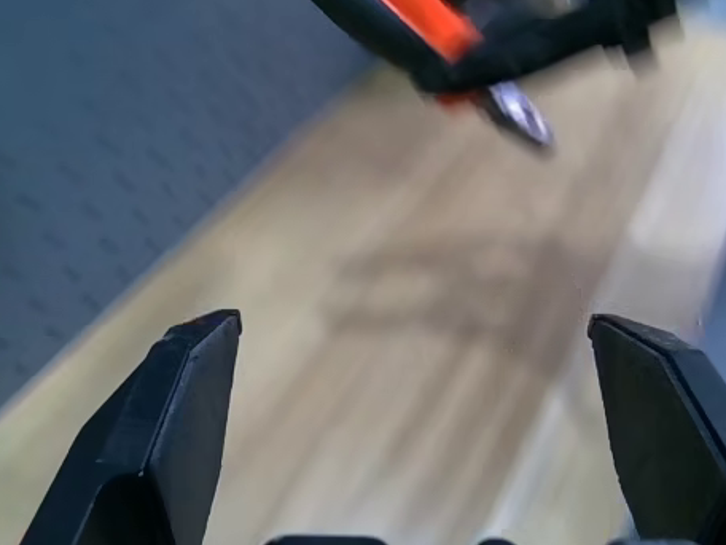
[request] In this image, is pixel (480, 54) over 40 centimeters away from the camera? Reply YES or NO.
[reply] NO
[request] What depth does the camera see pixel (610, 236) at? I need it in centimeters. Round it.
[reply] Roughly 39 centimeters
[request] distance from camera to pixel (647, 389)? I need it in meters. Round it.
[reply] Roughly 0.10 meters
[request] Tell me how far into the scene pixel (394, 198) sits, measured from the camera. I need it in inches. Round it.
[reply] Roughly 16 inches
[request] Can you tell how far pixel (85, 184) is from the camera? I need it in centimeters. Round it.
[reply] Roughly 30 centimeters
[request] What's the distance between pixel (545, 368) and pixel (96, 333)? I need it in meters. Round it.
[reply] Roughly 0.24 meters
